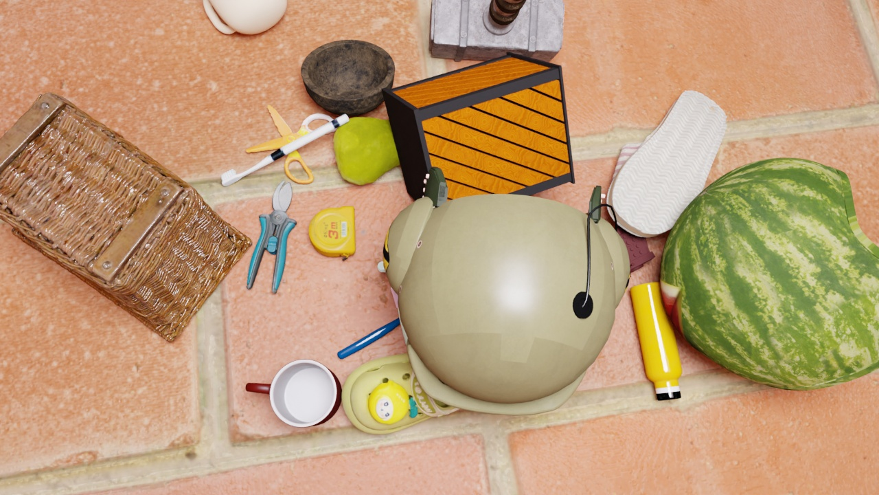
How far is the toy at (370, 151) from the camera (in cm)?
82.6
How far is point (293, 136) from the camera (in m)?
0.84
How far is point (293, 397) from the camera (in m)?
0.69
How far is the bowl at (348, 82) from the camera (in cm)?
83.8
